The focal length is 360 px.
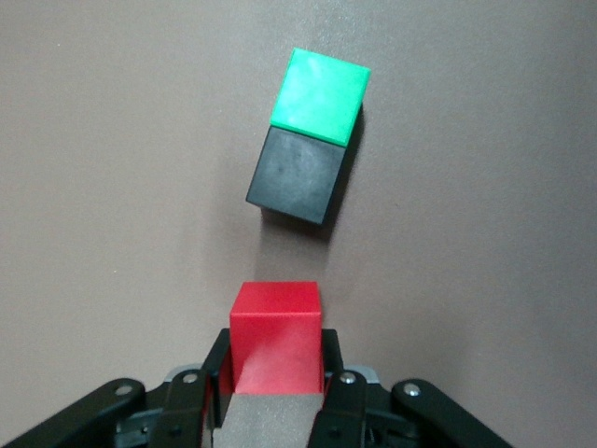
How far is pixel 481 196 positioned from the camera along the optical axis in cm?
18.5

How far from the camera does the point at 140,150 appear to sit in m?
0.204

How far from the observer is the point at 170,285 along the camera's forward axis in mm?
200

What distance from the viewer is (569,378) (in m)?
0.178

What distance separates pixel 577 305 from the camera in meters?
0.179

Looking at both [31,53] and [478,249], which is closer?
[478,249]

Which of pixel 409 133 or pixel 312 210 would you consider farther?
pixel 409 133

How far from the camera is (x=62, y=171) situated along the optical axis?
208 mm

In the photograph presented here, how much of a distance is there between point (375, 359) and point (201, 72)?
0.600 feet

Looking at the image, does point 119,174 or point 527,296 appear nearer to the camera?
point 527,296

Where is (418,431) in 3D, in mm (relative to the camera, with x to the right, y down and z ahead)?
(33, 57, 100)

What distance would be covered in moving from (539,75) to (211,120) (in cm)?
17.4

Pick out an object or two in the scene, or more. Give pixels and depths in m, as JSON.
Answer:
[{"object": "red cube", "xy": [276, 327], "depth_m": 0.136}, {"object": "green cube", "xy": [320, 95], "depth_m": 0.162}, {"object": "black cube", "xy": [296, 175], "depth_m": 0.163}]

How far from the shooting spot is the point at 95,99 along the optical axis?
207mm

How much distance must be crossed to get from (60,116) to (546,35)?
0.883ft

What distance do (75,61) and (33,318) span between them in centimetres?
15.2

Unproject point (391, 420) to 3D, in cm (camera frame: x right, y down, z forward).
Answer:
(2.6, 5.6, 10.5)

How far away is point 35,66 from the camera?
211mm
